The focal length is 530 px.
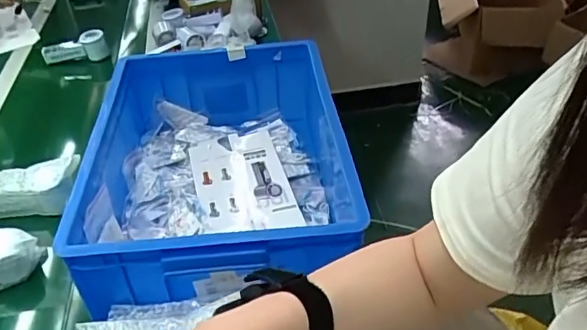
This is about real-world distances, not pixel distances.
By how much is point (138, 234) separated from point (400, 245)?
435 millimetres

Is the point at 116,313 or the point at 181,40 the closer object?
the point at 116,313

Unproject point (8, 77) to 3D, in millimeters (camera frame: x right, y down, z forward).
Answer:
(-683, -209, 1225)

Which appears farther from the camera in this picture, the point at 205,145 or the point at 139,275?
the point at 205,145

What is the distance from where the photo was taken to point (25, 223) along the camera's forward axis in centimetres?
83.9

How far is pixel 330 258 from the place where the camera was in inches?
23.76

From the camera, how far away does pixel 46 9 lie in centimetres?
151.4

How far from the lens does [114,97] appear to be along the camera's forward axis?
89.6cm

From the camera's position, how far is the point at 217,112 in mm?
960

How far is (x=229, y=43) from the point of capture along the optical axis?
47.64 inches

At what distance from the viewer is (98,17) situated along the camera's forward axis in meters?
1.697

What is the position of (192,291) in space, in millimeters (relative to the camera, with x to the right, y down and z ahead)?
(-118, 147, 611)

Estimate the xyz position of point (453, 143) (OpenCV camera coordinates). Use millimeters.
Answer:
(641, -88, 2149)

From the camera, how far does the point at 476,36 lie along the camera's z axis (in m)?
2.391

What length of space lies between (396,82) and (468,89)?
32.3 centimetres

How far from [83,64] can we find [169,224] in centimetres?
68.6

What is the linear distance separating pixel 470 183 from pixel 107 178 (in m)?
0.629

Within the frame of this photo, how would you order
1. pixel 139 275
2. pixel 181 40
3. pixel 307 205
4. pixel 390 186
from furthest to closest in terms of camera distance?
pixel 390 186
pixel 181 40
pixel 307 205
pixel 139 275

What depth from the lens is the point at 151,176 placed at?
32.59 inches

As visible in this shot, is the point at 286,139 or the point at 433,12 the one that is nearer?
the point at 286,139

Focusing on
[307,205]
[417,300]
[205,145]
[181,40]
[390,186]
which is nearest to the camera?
[417,300]

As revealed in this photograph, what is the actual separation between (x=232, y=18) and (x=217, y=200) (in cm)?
57.3

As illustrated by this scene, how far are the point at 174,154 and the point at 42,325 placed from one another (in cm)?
32.8
